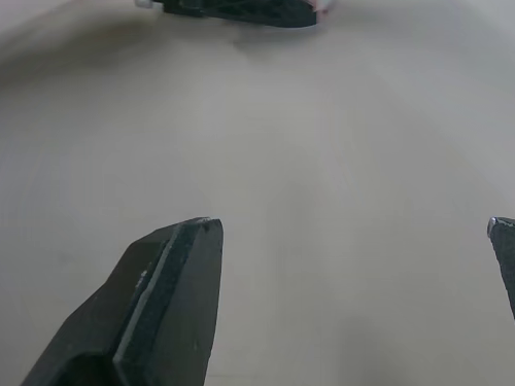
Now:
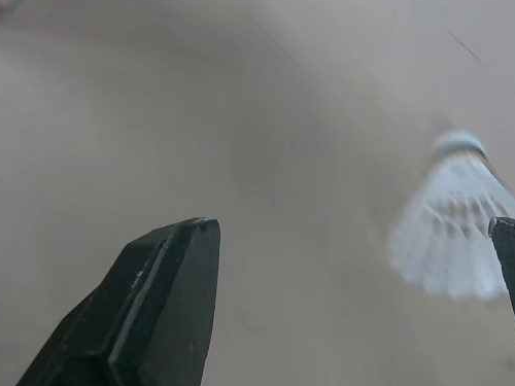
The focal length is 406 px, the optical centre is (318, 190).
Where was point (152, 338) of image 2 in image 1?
on the gripper
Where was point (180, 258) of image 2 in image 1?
on the gripper
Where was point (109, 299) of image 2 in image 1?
on the gripper
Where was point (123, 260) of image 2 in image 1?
on the gripper
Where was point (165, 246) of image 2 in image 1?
on the gripper
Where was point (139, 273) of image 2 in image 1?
on the gripper
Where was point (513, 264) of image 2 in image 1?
on the gripper
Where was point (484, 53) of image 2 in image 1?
out of view
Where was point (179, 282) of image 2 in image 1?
on the gripper
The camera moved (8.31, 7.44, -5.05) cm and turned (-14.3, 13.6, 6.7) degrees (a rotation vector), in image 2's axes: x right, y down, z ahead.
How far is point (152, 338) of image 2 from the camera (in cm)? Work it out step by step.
Same point in image 1: it moves with the camera, so can't triangulate
Estimated depth ≈ 5.9 cm
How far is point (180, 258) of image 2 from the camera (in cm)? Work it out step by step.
Same point in image 1: it moves with the camera, so can't triangulate
Estimated depth ≈ 7.2 cm
